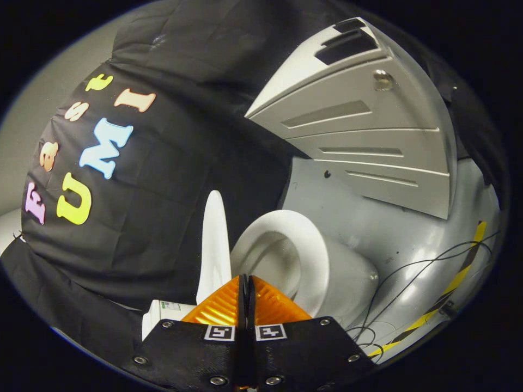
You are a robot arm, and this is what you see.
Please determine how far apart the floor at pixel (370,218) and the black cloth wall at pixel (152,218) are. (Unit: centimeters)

Somewhere around 111.9 cm.

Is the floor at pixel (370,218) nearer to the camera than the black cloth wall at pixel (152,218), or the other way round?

Going with the floor.

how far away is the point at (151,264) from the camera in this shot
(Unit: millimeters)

859 mm, roughly.

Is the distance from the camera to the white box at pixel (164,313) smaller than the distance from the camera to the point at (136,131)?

Yes

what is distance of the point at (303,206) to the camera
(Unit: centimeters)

It's about 104.2 cm away.

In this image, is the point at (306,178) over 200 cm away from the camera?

No

